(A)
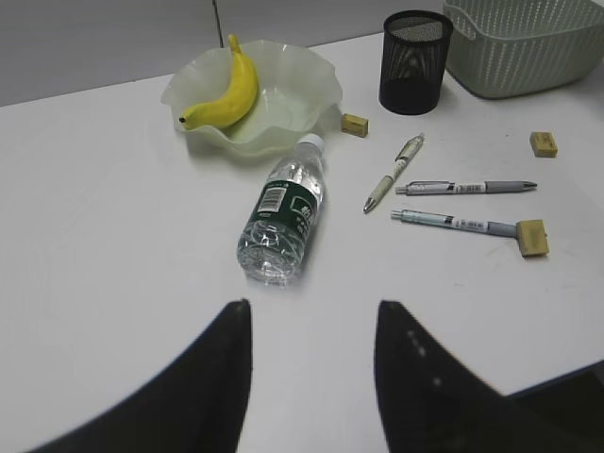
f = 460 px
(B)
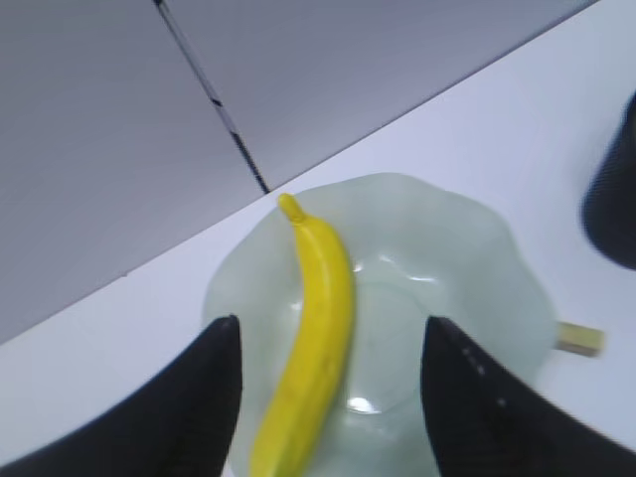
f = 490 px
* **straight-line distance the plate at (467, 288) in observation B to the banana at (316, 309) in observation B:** 10.3 cm
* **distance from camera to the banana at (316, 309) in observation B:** 32.7 cm
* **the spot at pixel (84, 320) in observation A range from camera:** 41.3 cm
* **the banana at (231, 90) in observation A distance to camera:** 59.4 cm
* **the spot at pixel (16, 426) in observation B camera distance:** 37.8 cm
